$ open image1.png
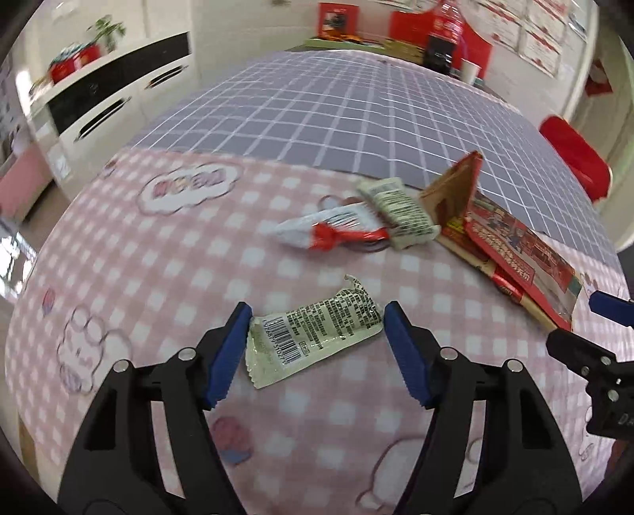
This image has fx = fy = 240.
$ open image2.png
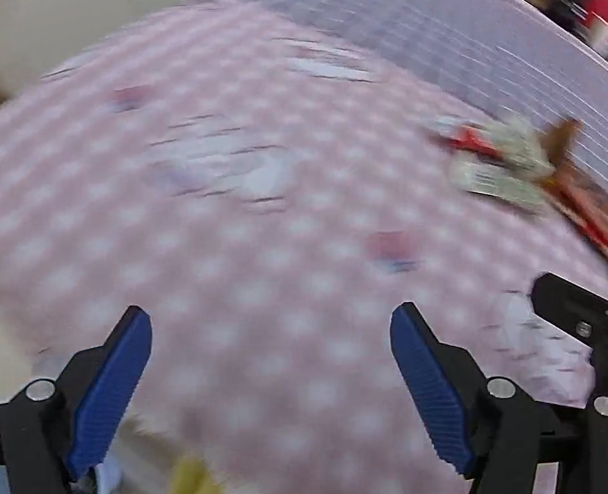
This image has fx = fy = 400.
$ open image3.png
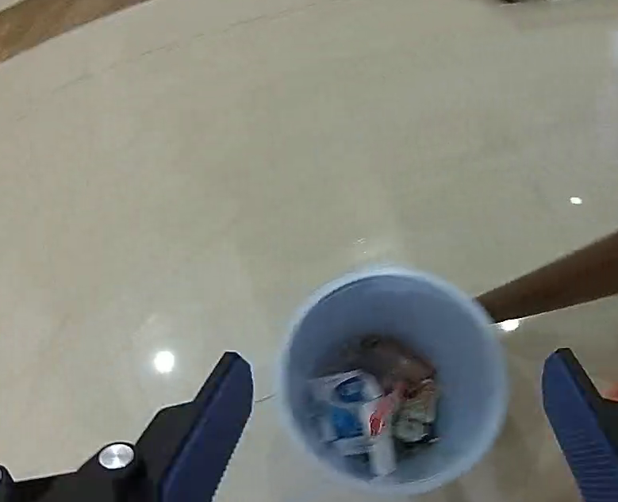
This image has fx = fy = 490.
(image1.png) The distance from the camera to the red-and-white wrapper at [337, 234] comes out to 0.140m.
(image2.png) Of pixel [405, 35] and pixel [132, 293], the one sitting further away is pixel [405, 35].
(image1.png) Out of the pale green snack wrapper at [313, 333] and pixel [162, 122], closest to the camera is the pale green snack wrapper at [313, 333].
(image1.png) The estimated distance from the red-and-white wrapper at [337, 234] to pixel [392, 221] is 0.042m.
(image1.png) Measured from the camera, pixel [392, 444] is 0.087m away.
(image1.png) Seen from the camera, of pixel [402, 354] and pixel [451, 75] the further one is pixel [451, 75].
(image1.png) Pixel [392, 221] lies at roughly 0.156m from the camera.
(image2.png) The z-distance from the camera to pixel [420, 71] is 0.343m.
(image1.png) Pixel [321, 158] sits 0.213m from the camera.
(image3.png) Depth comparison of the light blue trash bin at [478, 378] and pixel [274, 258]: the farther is pixel [274, 258].
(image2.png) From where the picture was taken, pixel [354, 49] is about 0.335m away.
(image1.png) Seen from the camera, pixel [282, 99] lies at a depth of 0.300m.
